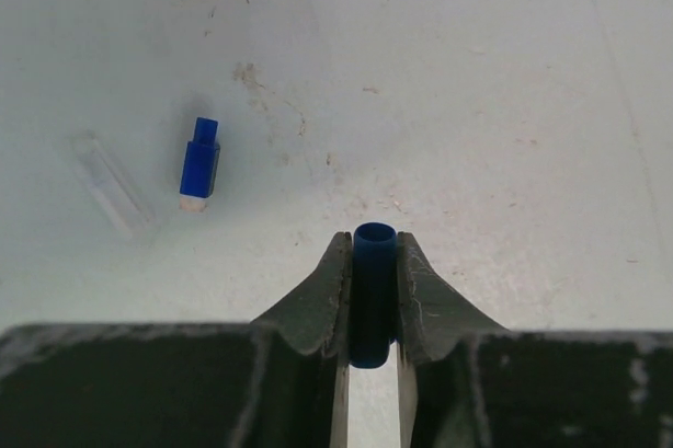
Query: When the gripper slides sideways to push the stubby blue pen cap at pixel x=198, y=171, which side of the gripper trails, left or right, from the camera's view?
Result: Right
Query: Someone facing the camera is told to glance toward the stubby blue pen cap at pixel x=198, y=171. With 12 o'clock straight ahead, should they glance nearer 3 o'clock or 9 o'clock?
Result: 3 o'clock
